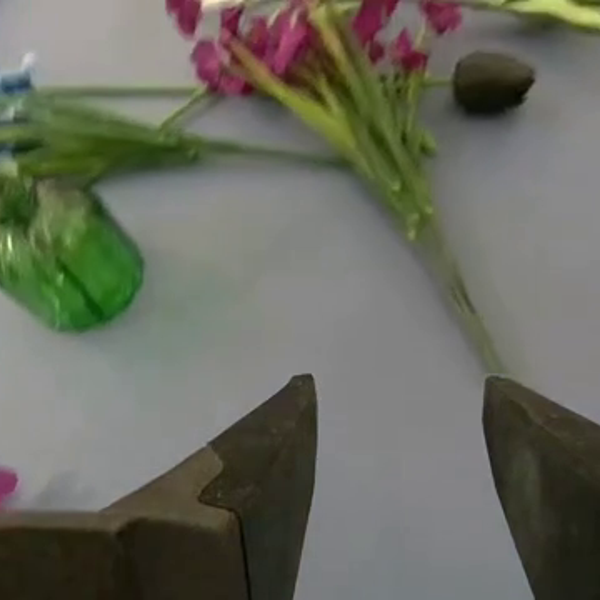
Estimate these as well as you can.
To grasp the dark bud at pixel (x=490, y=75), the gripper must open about 4.5 cm.
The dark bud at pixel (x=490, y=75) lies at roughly 30.5 cm from the camera.
